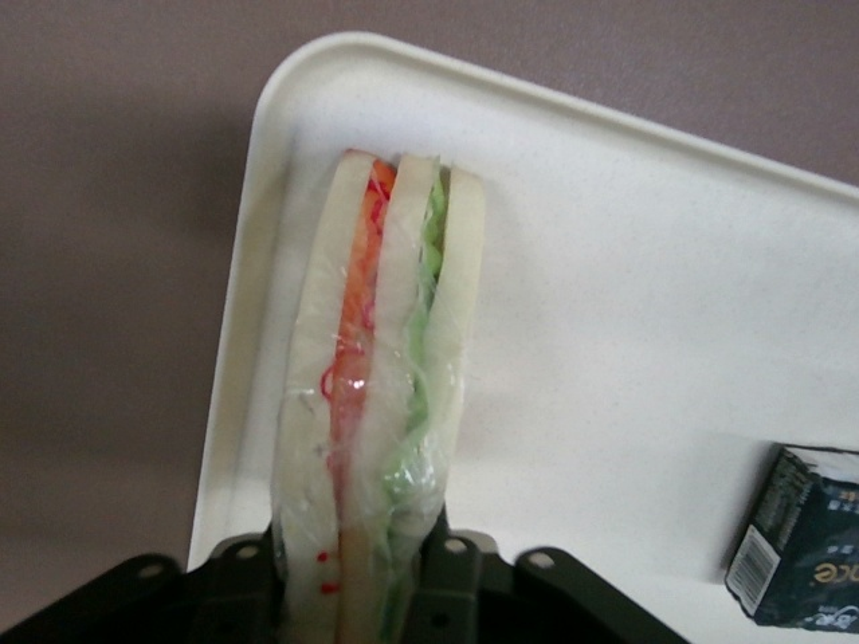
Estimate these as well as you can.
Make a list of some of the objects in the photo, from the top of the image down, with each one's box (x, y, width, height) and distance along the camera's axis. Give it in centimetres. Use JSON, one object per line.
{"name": "white tray", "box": [191, 34, 668, 610], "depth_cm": 19.3}
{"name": "dark printed box", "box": [726, 445, 133, 188], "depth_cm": 19.7}

